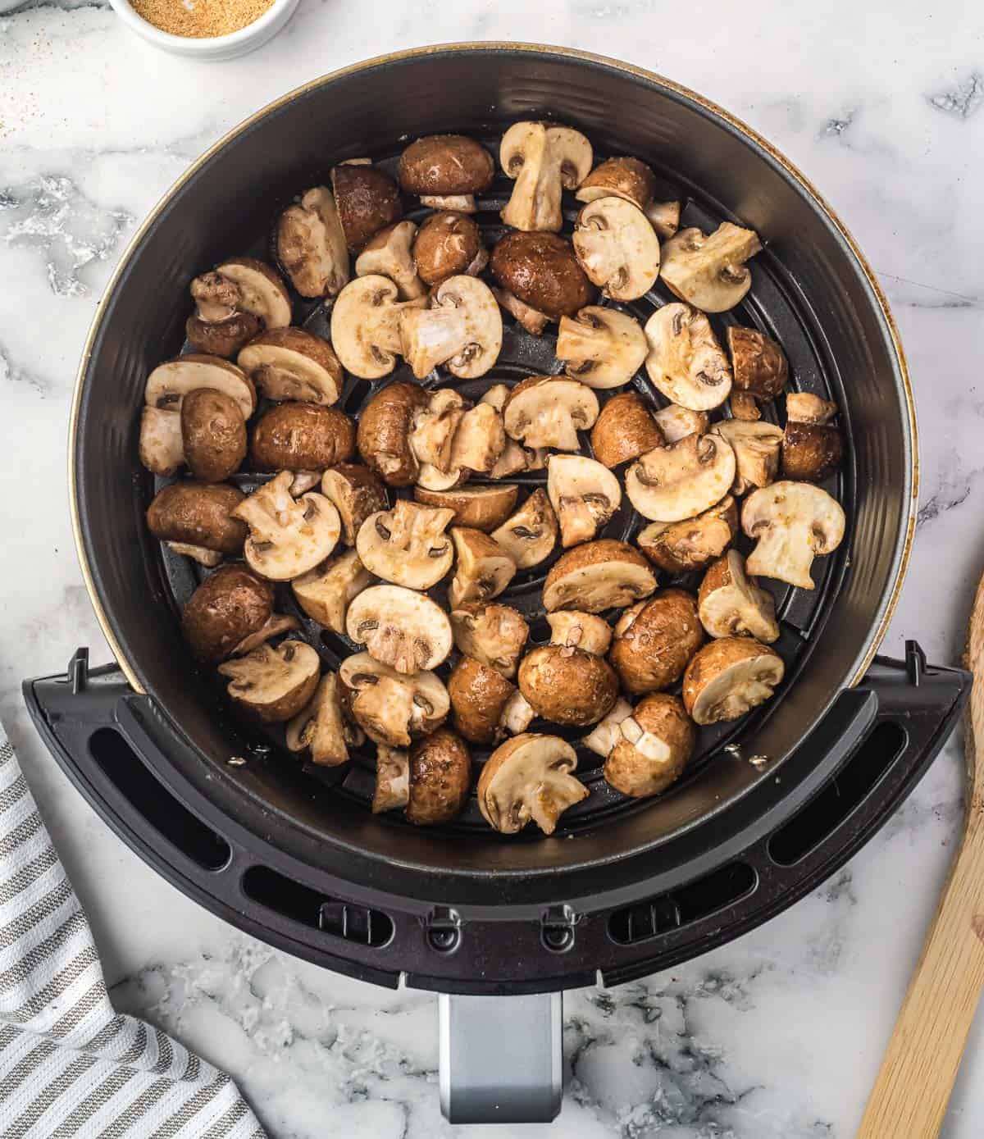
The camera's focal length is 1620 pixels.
<question>how far between the white mushroom slice seen at column 313, row 245 and the pile of mushrooms seen at column 453, row 458
(Unit: millimetres)</question>
<answer>about 73mm</answer>
<question>distance from camera to the brown mushroom cap seen at column 541, row 272? (Unit: millimetres)</question>
<answer>about 450mm</answer>
<question>Now find how far the brown mushroom cap seen at column 541, row 272 is from the spot at column 181, row 940. (Unit: millimetres)</question>
<answer>about 226mm</answer>
